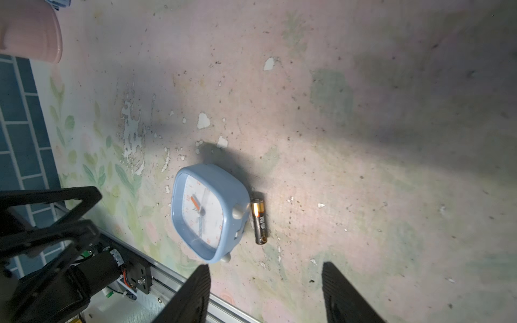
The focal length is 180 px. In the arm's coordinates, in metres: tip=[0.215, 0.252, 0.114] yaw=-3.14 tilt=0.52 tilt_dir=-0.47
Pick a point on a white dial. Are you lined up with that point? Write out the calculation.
White dial: at (202, 210)
Spot straight below the gripper: (308, 198)
Gap right in the picture ~ -0.116 m
Gap up in the picture ~ -0.026 m
Picture right, in the arm's axes = (cos(yaw), sin(yaw)) = (cos(-3.14), sin(-3.14)) = (-1.000, -0.002)
Picture up, in the arm's axes = (-sin(yaw), cos(yaw)) = (0.002, -1.000)
Move = gap right * picture right + gap up * picture up = -0.116 * (-1.000, -0.002) + (-0.026) * (0.002, -1.000) = (0.116, 0.026) m
Target = tip + move = (0.215, 0.252) + (0.116, 0.026) = (0.331, 0.278) m
Distance to move = sqrt(0.116**2 + 0.026**2) = 0.119 m
Lined up (within 0.02 m)? 0.119 >= 0.02, so no
